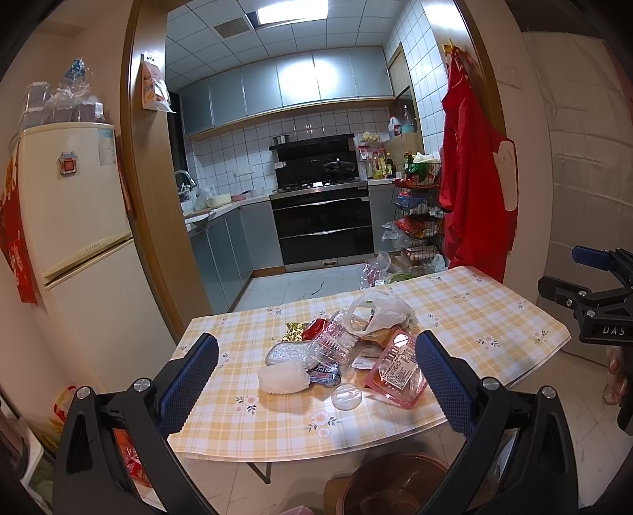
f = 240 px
- Point <316, 137> is how far from the camera? (Unit: millimeters) No need to be exact. Leave out the unit.
= 2439
- How far is point <485, 164> beyond point <333, 409> as seen from the camera? (Unit: millimeters) No need to be exact. Leave out the unit.
= 271
- Find the depth of point <301, 130>. (Unit: millimeters) No need to be exact. Leave out the unit.
= 2415
